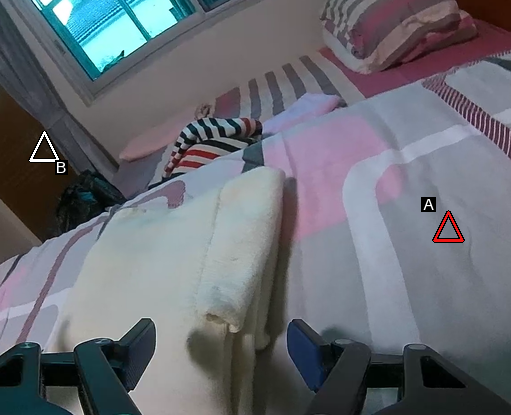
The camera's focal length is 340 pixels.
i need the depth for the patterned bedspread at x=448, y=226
0.186 m
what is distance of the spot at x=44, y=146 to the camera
1.873 m
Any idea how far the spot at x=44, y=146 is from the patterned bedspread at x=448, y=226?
2.307 m
